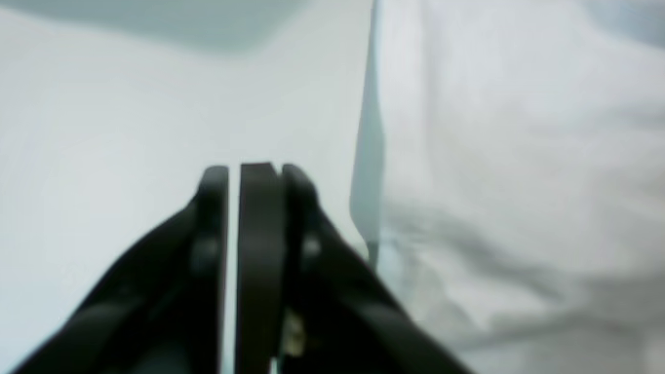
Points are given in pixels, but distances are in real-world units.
[INFO] distance from pixel [24, 347] to pixel [344, 219]: 13.6 centimetres
[INFO] distance from pixel [186, 175] to pixel [374, 163]: 7.3 centimetres
[INFO] distance from pixel [128, 210] to pixel [596, 265]: 17.5 centimetres
[INFO] lens-to-pixel [596, 265] distance: 20.4 centimetres
[INFO] pixel [344, 219] distance from viewpoint: 20.4 centimetres
[INFO] pixel [128, 210] distance from viewpoint: 20.1 centimetres
[INFO] distance camera to pixel [24, 347]: 19.0 centimetres
[INFO] camera range to pixel [163, 61]: 21.1 centimetres
